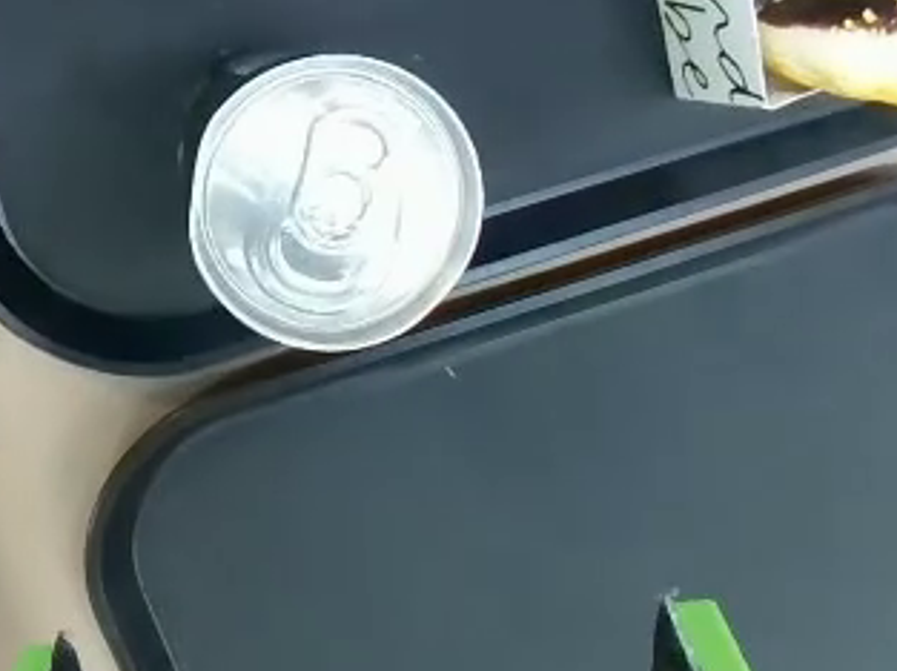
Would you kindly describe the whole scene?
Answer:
Two dark trays with rounded corners lie side by side on a beige surface. The upper tray holds an unopened silver-topped can and, at the top right, a chocolate-topped food beside a white item with black cursive writing. The visible part of the lower tray is empty, and the green and black tips of a gripper show at the bottom edge.
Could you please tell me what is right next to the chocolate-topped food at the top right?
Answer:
A white item with black cursive writing
From the camera, how far is the can at pixel (x=339, y=196)?
Answer:
17.5 centimeters.
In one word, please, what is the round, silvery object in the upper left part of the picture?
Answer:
Can
Give me the width of the can at pixel (x=339, y=196), please.
Answer:
5.1 centimeters.
